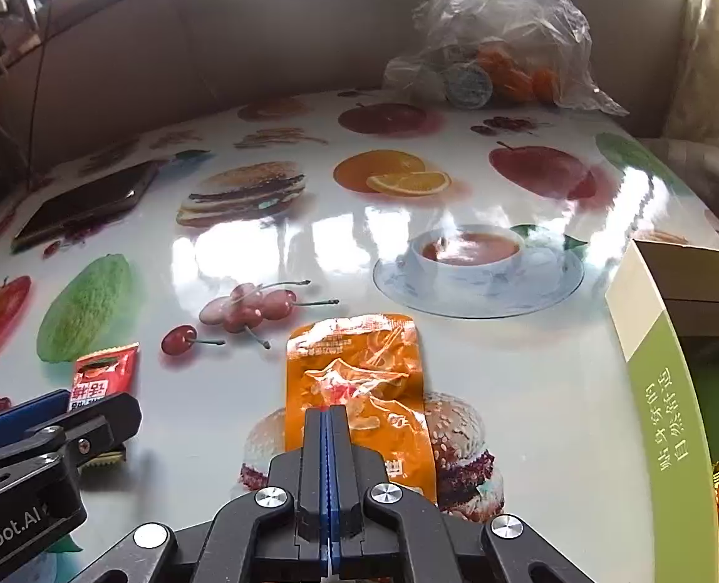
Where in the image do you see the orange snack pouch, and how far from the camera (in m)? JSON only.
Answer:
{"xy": [358, 386], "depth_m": 0.134}

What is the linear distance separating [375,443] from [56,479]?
0.095m

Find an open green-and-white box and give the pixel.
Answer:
(665, 393)

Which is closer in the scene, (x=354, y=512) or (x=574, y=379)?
(x=354, y=512)

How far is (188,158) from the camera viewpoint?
32.3cm

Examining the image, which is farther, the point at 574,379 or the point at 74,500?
the point at 574,379

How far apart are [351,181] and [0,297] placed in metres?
0.303

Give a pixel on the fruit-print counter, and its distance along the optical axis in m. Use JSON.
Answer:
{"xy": [508, 368], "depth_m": 0.145}

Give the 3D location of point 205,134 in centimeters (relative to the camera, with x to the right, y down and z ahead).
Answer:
(-15.8, -17.0, 36.2)

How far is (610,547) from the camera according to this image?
89 millimetres

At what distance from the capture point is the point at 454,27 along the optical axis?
289 millimetres

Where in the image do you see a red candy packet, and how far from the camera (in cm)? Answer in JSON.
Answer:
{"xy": [104, 374], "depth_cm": 14.3}

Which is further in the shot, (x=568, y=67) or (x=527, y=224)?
(x=568, y=67)

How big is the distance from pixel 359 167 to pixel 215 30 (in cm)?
31.0

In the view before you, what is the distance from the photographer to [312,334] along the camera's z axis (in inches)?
6.27

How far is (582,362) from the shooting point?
0.465 feet

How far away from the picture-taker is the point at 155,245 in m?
0.228

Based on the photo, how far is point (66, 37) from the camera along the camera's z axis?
0.322m

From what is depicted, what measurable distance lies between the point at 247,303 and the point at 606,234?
0.208 meters

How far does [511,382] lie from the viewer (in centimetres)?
14.0

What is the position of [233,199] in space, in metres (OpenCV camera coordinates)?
(-0.087, -0.065, 0.254)
